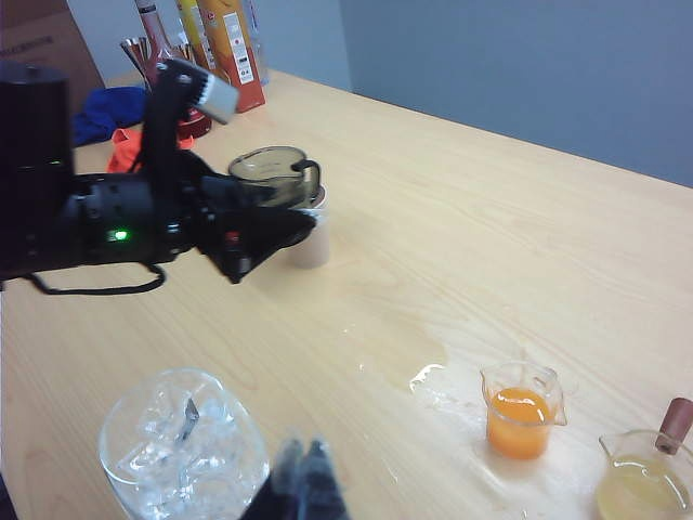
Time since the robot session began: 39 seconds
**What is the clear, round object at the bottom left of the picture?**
A glass of ice

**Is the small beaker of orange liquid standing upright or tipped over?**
The beaker is standing upright.

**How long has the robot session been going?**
The session has been going for 39 seconds.

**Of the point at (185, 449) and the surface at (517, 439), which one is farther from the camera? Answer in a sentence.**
The surface at (517, 439) lies farther out.

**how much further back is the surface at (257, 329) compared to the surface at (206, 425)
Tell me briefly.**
Roughly 0.288 m farther from the camera.

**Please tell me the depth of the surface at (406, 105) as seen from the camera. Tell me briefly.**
Looks like 2.430 m.

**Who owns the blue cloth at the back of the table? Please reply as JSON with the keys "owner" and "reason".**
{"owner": null, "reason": "The photo doesn't show who the cloth belongs to."}

